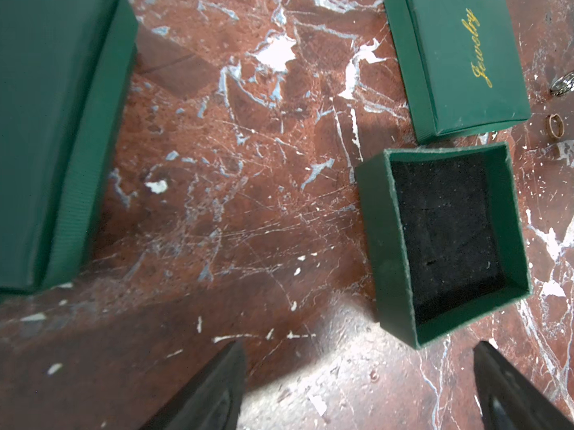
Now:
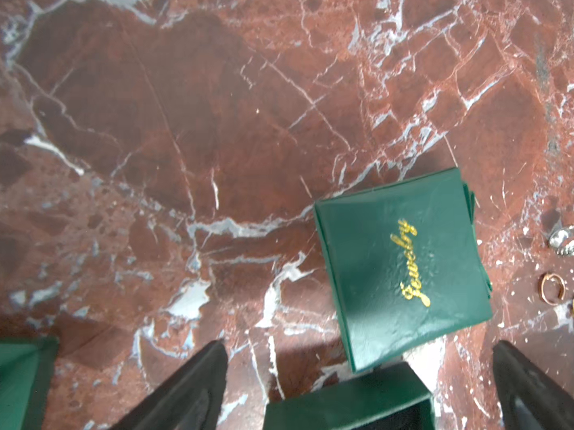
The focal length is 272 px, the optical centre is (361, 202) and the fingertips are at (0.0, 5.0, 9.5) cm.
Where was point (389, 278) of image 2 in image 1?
[463, 54]
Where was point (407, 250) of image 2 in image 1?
[474, 36]
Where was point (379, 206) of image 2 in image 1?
out of view
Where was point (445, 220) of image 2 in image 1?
[497, 25]
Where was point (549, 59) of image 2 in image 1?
out of view
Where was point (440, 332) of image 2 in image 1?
[499, 119]
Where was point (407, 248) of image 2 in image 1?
[474, 35]
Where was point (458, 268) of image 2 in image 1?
[508, 66]
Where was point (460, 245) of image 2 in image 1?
[508, 47]
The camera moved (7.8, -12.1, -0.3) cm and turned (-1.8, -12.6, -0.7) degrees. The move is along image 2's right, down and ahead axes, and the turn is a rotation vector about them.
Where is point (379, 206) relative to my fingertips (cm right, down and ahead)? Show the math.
Match in image 1: out of view, so can't triangulate
Estimated depth ≈ 14.5 cm
Right of the camera = (x - centre x) · depth / focal length = (379 - 361) · 14.5 / 272 = 1.0 cm
Down from the camera = (y - centre y) · depth / focal length = (206 - 202) · 14.5 / 272 = 0.2 cm
Offset = (right, down, depth) - fingertips = (1.0, 0.2, 14.5) - (0.0, 5.0, 9.5) = (1.0, -4.8, 5.0) cm
Between the fingers? no
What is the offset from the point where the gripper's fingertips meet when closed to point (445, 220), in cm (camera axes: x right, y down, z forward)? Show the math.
Match in image 1: (497, 25)
Lens distortion: small
Without the rotation = (497, 25) rotated by (1.8, 12.6, 0.7) degrees = (590, -14)
Shift in y = -14 - 220 = -234 px
Pixels from centre = -14 - 202 = -216 px
Depth = (focal length · move down - pixels from centre · move ahead) / shift = (272 · (-12.1) - (-216) · (-0.3)) / (-234) = (-3291.2 - 64.8) / (-234) = -3356 / (-234) = 14.3 cm
Right of the camera = (x - centre x) · depth / focal length = (445 - 361) · 14.3 / 272 = 4.4 cm
Down from the camera = (y - centre y) · depth / focal length = (220 - 202) · 14.3 / 272 = 0.9 cm
Offset = (right, down, depth) - fingertips = (4.4, 0.9, 14.3) - (0.0, 5.0, 9.5) = (4.4, -4.1, 4.8) cm
Between the fingers? no
